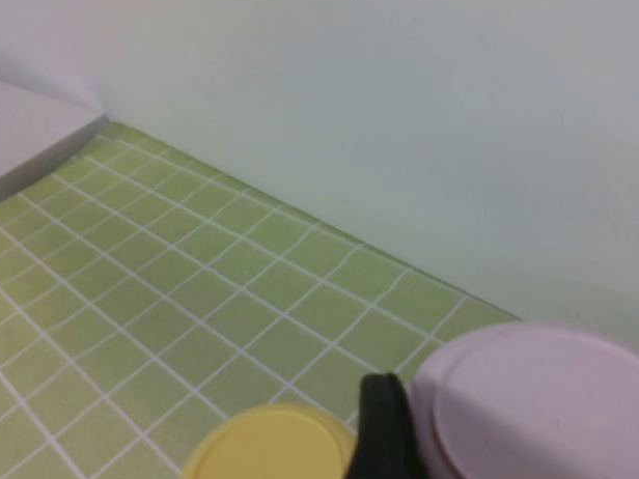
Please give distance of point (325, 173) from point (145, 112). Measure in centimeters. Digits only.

27.7

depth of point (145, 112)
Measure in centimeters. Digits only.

67.4

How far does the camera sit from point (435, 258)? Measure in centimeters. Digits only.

45.8

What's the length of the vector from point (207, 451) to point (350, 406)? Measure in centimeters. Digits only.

19.9

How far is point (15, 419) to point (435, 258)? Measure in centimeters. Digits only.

31.8

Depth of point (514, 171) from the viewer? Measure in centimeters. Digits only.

34.7

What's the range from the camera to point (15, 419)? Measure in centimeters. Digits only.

43.5

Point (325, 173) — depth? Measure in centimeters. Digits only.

49.2

